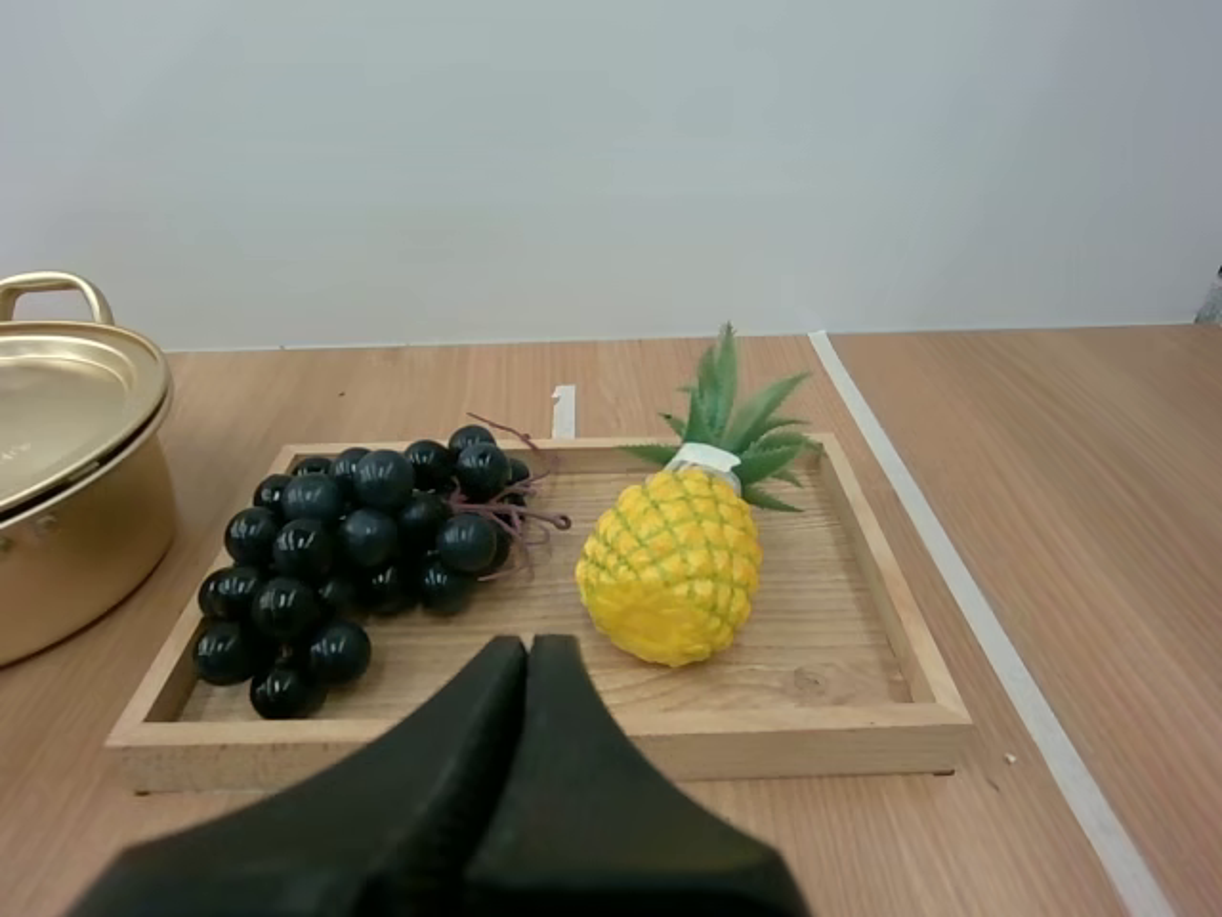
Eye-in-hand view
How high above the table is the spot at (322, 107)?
14.5 centimeters

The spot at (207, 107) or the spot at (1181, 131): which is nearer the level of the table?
The spot at (1181, 131)

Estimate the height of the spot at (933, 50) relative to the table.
16.6 centimeters

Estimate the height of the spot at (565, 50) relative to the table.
16.9 centimeters

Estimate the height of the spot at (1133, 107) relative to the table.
13.5 centimeters

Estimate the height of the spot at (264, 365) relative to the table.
0.0 centimeters

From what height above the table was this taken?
21.5 centimeters

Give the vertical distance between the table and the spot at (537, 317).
1.8 centimeters

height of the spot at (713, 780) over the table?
0.0 centimeters

